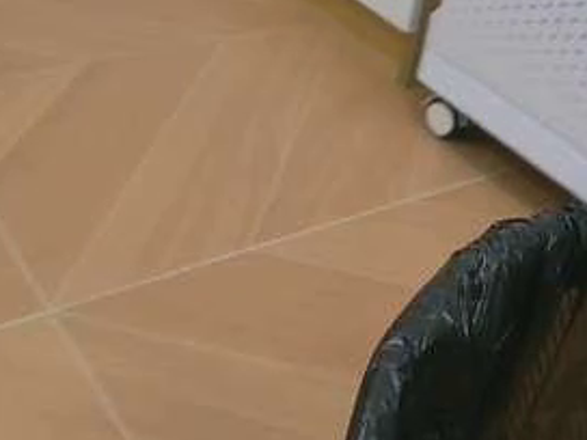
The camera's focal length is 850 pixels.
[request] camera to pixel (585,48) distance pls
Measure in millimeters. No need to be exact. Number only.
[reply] 825
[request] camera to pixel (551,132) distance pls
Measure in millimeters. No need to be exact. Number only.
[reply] 886
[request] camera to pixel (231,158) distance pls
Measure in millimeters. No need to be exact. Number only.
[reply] 942
